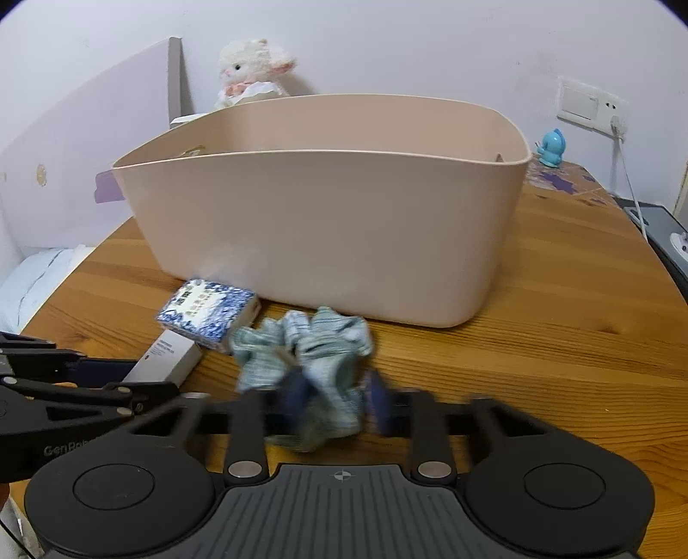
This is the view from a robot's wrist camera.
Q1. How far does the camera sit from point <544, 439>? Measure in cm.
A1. Around 6.1 cm.

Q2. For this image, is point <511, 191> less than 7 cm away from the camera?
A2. nope

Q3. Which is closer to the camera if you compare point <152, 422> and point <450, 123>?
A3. It looks like point <152, 422> is nearer.

